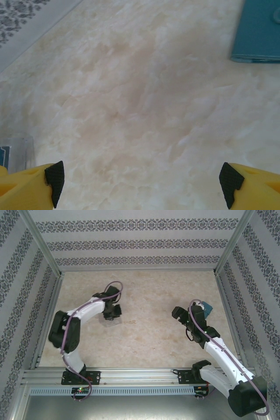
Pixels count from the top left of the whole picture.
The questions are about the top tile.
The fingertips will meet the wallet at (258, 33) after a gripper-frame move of 13.9 cm to the right, 6.4 cm up and 14.8 cm forward.
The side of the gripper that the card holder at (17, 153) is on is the left.
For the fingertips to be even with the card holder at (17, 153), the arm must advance 21.9 cm.
